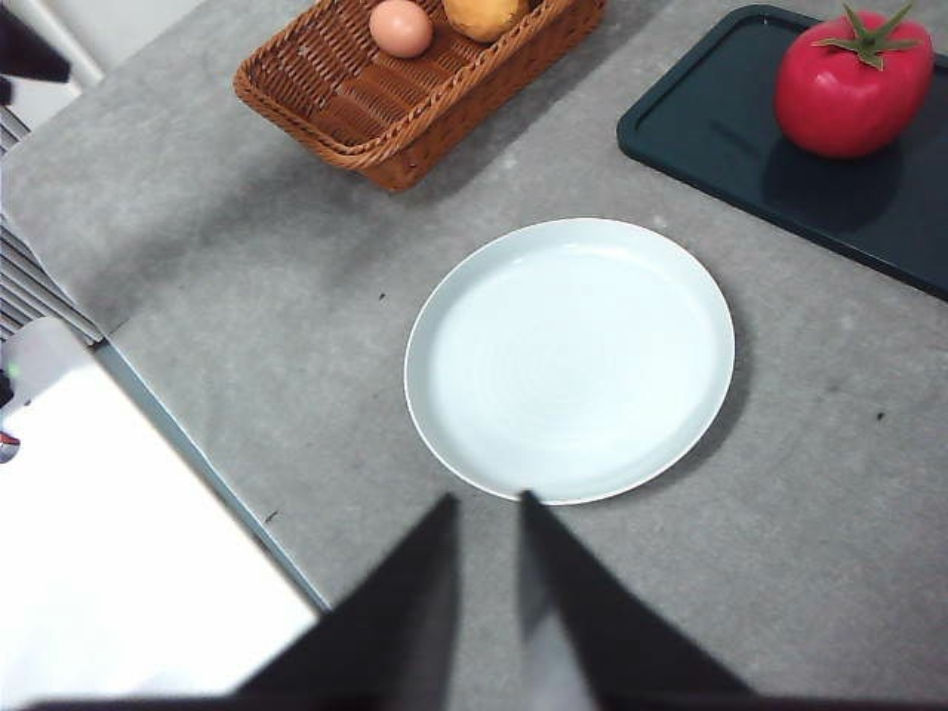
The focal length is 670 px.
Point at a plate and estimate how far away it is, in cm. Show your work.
Pixel: (571, 351)
Opposite edges: (404, 385), (734, 338)
Size in the image = √((734 - 404)² + (385 - 338)²) = 333 px
Physical size ≈ 18.4 cm
Depth = focal length × physical size / size in the image = 670 × 18.4 / 333 = 37.0 cm
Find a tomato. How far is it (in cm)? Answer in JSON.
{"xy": [853, 77], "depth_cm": 35.4}
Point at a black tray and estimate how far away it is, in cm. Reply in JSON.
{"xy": [702, 126], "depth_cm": 44.8}
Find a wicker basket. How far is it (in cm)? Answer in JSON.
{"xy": [376, 114], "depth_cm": 54.7}
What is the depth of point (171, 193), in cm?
57.9
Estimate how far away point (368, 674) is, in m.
0.07
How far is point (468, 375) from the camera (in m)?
0.40
